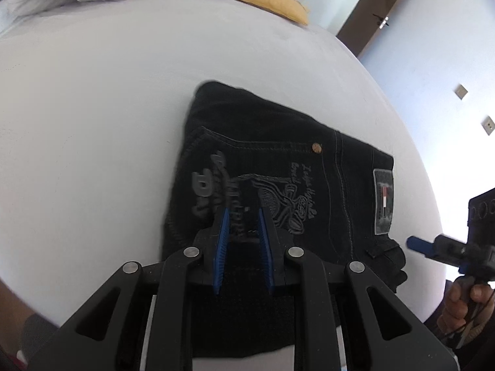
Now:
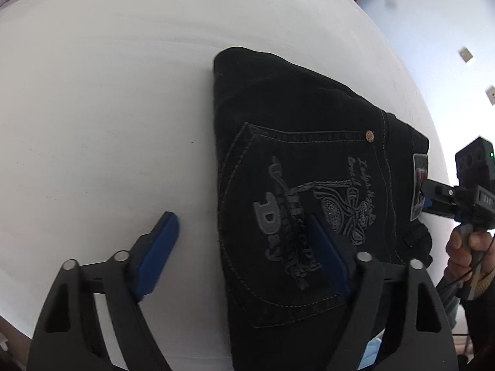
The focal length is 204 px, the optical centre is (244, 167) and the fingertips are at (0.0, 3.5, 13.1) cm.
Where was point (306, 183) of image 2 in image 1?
[246, 174]
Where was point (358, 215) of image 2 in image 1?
[295, 206]
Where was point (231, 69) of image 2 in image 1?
[202, 92]
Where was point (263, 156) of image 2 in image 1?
[210, 147]
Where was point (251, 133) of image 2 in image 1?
[204, 132]
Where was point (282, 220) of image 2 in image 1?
[214, 192]
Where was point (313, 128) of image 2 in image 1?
[260, 139]
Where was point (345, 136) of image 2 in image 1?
[291, 146]
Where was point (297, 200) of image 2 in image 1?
[236, 186]
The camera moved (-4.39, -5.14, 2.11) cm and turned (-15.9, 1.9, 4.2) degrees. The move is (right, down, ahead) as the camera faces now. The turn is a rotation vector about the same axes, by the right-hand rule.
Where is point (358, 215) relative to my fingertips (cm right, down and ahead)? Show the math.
In image 1: (295, 206)
Lens distortion: too large to triangulate
Depth ≈ 12.2 cm
Right of the camera ≈ 7.9 cm
Down from the camera ≈ 3.3 cm
From the fingertips = (right, down, depth) - fingertips = (7.9, 3.3, 12.2) - (0.0, 3.5, 13.1) = (7.9, -0.2, -0.9) cm
Between the fingers? no
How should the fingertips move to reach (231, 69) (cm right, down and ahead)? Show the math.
In image 1: (202, 92)
Lens distortion: small
Without the rotation = (202, 92) rotated by (15.9, -1.9, -4.2) degrees = (179, 22)
Parallax in x = 179 - 231 = -52 px
Pixels from centre = 179 - 244 = -65 px
Depth = (focal length * move right - pixels from centre * move ahead) / parallax = (204 * (-4.39) - (-65) * 2.11) / (-52) = (-895.56 - (-137.15)) / (-52) = -758.41 / (-52) = 14.6 cm
Right of the camera ≈ -1.0 cm
Down from the camera ≈ -7.6 cm
From the fingertips = (right, down, depth) - fingertips = (-1.0, -7.6, 14.6) - (0.0, 3.5, 13.1) = (-1.0, -11.1, 1.5) cm
Between the fingers? no
